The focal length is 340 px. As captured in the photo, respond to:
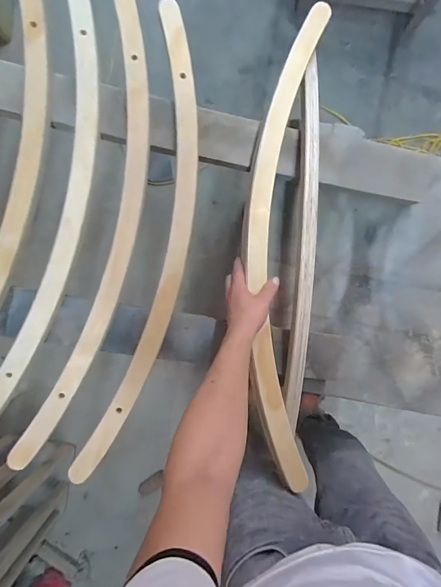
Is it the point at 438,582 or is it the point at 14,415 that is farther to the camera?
the point at 14,415

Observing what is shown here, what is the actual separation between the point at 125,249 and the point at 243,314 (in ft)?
0.79

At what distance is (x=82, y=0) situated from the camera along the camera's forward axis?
22.62 inches

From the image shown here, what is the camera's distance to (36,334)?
23.74 inches

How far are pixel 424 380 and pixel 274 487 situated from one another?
0.39 m

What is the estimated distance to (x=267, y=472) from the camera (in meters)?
0.67

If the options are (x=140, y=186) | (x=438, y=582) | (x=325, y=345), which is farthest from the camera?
(x=325, y=345)

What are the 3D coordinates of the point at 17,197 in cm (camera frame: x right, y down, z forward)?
(-35.7, -17.0, 58.3)

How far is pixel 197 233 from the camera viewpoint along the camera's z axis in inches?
50.43

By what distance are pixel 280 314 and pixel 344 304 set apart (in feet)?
0.46

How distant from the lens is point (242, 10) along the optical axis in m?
1.27

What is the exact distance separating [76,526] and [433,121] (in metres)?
2.08

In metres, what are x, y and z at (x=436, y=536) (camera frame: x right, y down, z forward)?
(0.811, 0.910, 1.324)

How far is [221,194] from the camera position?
1276 millimetres

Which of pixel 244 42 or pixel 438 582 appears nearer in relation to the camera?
pixel 438 582

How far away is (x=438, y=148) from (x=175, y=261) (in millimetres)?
1268

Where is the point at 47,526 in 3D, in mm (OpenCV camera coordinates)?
(-628, 840, 1269)

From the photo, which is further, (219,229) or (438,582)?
(219,229)

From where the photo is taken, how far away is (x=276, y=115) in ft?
1.90

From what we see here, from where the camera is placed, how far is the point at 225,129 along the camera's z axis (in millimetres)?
645

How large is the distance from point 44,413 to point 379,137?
1.41m

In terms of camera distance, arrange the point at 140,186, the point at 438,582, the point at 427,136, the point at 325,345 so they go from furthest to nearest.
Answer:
the point at 427,136 > the point at 325,345 > the point at 140,186 > the point at 438,582

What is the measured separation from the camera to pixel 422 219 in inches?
28.04
